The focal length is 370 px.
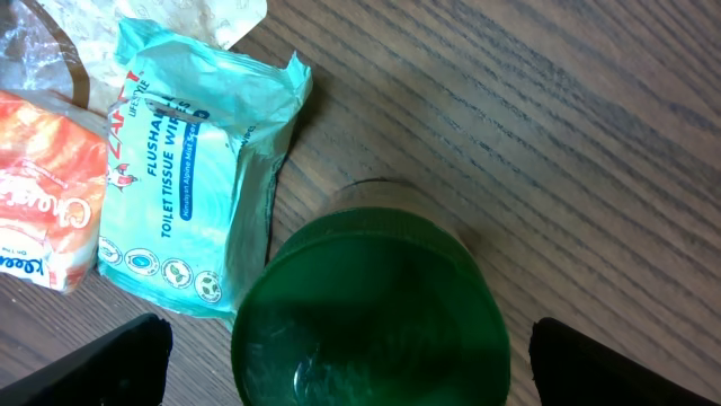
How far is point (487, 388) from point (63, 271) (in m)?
0.173

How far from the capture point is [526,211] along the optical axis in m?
0.158

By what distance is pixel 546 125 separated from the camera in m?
0.151

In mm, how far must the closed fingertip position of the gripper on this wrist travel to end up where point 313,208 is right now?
81

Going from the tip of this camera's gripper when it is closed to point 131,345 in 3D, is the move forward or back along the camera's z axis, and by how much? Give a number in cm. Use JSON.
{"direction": "back", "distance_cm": 1.8}

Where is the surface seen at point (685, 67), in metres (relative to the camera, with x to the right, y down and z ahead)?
(0.129, -0.053, 0.142)

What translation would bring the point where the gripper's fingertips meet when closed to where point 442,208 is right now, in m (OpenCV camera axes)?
(0.038, -0.032, 0.066)

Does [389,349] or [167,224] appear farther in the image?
[167,224]

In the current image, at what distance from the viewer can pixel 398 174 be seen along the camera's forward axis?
16.1 cm

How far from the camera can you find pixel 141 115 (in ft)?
0.408

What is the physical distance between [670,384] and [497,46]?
0.127 metres

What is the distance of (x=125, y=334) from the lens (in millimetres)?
78

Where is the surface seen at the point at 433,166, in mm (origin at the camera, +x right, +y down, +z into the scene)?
(33, -15, 159)

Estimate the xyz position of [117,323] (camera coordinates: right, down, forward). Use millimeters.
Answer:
(-124, 63, 187)

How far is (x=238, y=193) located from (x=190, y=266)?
0.043 meters

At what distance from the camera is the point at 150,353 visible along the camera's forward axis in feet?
0.273

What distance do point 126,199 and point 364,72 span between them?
0.107 meters

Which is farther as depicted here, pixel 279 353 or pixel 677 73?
pixel 677 73

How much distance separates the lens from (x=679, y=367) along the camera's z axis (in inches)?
6.40

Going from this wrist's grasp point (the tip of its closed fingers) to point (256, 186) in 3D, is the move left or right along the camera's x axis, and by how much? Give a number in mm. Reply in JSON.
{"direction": "left", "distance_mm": 41}

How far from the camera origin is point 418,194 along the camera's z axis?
161mm

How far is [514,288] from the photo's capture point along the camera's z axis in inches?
6.45

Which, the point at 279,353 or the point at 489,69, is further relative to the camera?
the point at 489,69

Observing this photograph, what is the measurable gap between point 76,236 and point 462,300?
0.518 ft

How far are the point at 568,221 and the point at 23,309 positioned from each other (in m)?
0.274
